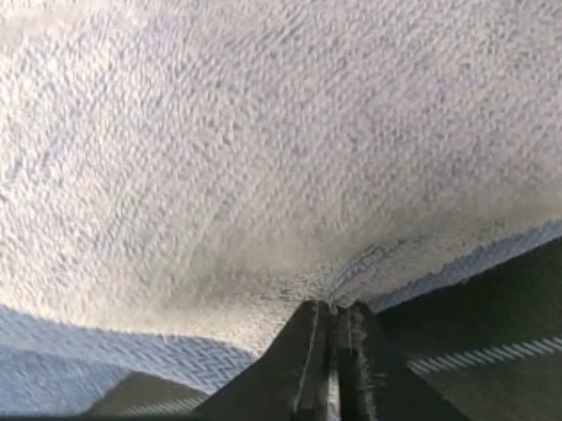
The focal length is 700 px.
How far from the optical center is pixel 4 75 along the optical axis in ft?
0.499

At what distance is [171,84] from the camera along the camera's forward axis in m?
0.142

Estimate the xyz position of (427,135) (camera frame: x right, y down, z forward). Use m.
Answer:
(0.027, -0.014, 0.129)

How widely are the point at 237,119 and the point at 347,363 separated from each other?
0.053m

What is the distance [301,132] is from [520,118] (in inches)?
1.62

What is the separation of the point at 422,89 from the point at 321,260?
0.040 metres

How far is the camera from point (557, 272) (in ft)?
0.428

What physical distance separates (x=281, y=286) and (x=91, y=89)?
0.056 meters

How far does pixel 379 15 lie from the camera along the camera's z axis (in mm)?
128

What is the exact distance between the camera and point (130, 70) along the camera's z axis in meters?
0.144

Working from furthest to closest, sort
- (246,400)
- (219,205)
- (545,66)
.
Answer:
1. (219,205)
2. (545,66)
3. (246,400)

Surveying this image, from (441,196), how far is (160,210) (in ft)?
0.190

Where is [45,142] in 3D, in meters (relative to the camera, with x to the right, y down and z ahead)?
(-0.049, -0.014, 0.151)

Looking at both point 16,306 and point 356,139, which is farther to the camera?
point 16,306

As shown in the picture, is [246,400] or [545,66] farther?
[545,66]

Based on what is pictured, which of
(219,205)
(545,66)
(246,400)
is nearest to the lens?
(246,400)

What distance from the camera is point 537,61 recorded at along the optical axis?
11.8 centimetres

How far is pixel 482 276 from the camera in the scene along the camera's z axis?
13.8cm

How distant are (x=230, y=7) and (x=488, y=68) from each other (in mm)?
50

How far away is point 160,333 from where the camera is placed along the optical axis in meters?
0.160

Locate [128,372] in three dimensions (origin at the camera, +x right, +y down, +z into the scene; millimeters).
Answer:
(-38, 41, 177)

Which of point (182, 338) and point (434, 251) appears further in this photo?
point (182, 338)

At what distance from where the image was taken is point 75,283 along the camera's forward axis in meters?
0.155
